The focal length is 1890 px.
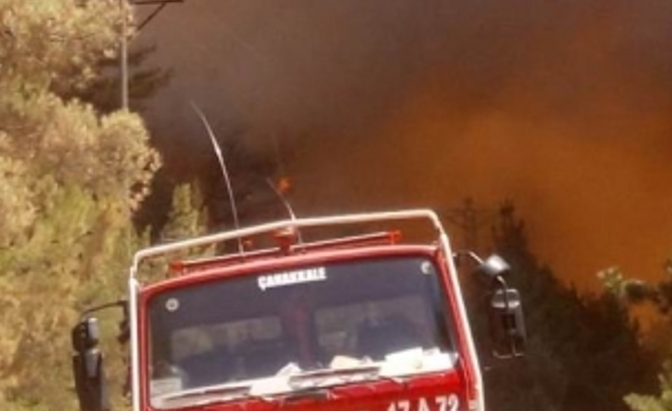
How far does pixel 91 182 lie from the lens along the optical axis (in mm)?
22994

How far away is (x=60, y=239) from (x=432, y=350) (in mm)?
14030

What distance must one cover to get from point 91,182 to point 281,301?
11.8m

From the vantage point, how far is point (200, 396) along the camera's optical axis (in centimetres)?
1121

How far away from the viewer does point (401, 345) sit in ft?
37.3

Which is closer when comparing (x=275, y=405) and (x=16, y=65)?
(x=275, y=405)

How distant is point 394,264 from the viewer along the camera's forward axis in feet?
38.1

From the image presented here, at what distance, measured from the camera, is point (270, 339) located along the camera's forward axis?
1146cm

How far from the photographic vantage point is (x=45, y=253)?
2379 centimetres

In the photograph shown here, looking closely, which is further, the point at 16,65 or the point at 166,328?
the point at 16,65

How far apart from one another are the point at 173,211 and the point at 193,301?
33.0 meters

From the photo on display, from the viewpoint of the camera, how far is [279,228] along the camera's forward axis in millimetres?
11823

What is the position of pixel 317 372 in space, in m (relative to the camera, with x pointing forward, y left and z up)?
(11.24, 0.11, -0.99)

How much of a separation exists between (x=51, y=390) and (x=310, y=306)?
15.4m

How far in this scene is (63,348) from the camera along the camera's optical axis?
25.5 metres

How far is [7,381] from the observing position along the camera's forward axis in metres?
20.7

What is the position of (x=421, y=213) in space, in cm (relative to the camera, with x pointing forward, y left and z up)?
(1158, -52, -5)

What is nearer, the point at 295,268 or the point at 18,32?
the point at 295,268

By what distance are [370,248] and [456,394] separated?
108 cm

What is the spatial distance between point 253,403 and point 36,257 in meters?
12.8

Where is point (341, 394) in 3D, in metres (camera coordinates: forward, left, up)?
(11.09, -0.03, -1.11)
